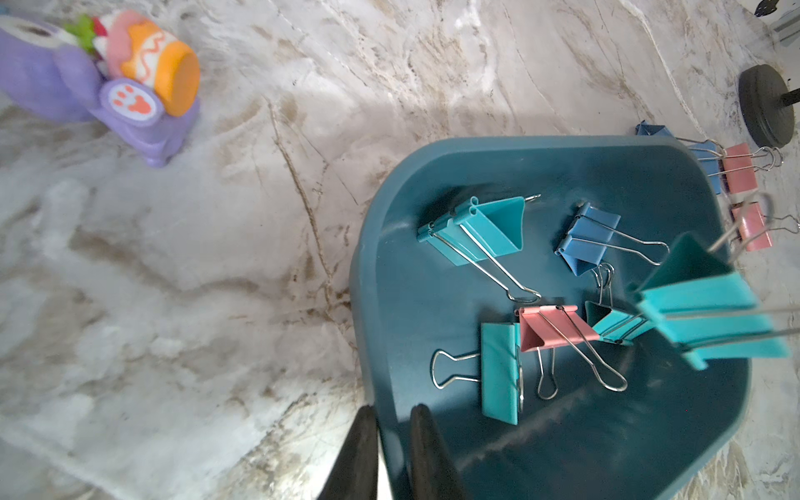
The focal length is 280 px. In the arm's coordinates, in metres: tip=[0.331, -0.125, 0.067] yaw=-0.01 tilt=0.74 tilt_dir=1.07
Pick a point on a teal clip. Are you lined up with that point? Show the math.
Teal clip: pixel (501, 368)
Spot straight below the gripper: (354, 379)
Offset right in the image ≈ 0.080 m
Offset up in the image ≈ 0.002 m
Image right, in the arm's axes = (cos(yaw), sin(yaw)) = (cos(-0.01), sin(-0.01)) = (1.000, -0.010)
Image up, in the arm's axes = (-sin(yaw), cos(yaw)) = (0.010, 1.000)
Move = offset right · image right + offset up · image up = 0.080 · (1.000, -0.010) + 0.002 · (0.010, 1.000) = (0.080, 0.001) m
New position = tip + move = (0.331, -0.125) + (0.080, 0.001) = (0.411, -0.124) m
Length of the move = √(0.080² + 0.001²) = 0.080 m
Lined up (within 0.02 m)? 0.080 ≥ 0.02, so no
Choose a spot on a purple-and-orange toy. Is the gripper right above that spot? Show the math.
Purple-and-orange toy: pixel (109, 70)
Spot straight below the gripper: (354, 379)
Offset right in the image ≈ -0.095 m
Offset up in the image ≈ 0.107 m
Image right, in the arm's axes = (cos(yaw), sin(yaw)) = (cos(-0.01), sin(-0.01)) = (1.000, -0.010)
Image up, in the arm's axes = (-sin(yaw), cos(yaw)) = (0.010, 1.000)
Move = offset right · image right + offset up · image up = -0.095 · (1.000, -0.010) + 0.107 · (0.010, 1.000) = (-0.094, 0.108) m
New position = tip + move = (0.331, -0.125) + (-0.094, 0.108) = (0.237, -0.017) m
Length of the move = √((-0.094)² + 0.108²) = 0.143 m
Lined up (within 0.02 m)? 0.143 ≥ 0.02, so no
